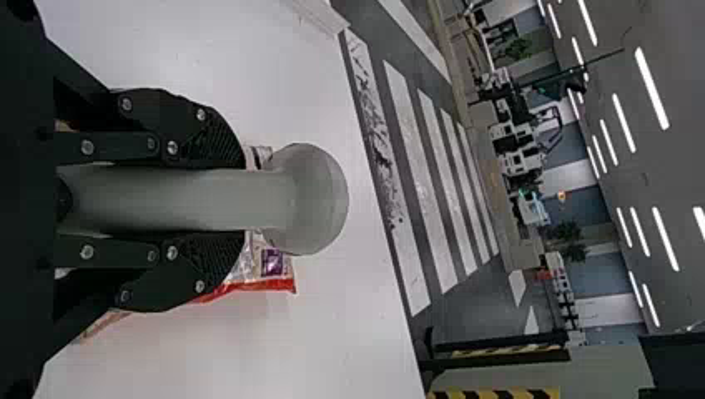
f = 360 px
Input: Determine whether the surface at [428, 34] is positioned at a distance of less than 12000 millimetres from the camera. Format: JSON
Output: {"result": true}
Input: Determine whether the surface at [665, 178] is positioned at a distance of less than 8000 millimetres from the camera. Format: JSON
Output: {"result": true}
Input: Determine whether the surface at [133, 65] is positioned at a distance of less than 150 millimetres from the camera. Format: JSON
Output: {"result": false}
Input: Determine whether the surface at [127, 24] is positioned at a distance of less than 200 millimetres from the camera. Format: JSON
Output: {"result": false}
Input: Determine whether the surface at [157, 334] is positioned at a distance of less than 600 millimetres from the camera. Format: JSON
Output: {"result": true}
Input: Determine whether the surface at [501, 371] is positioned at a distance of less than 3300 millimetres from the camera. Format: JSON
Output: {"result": true}
